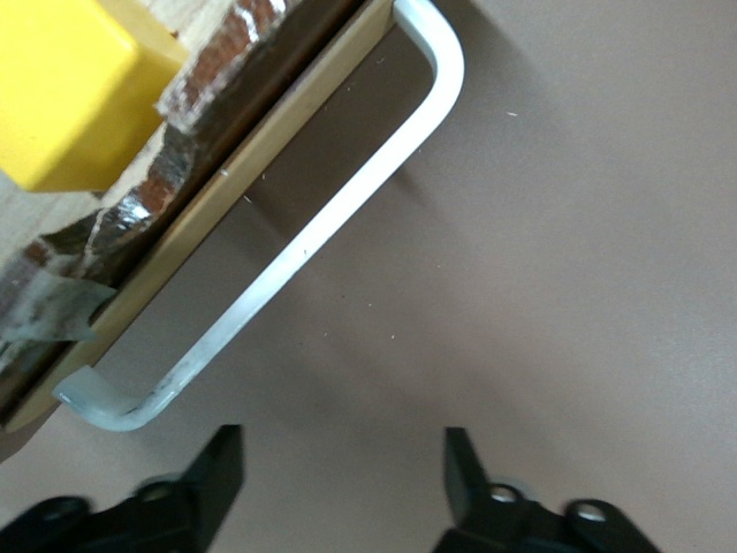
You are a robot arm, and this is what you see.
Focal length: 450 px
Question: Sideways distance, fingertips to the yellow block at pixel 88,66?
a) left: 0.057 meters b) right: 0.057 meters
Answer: a

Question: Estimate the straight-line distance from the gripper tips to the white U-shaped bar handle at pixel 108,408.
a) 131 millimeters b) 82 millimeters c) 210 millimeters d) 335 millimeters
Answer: b

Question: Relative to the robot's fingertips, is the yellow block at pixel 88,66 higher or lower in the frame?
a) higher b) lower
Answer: a

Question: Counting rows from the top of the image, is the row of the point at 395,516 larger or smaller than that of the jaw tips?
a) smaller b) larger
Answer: b

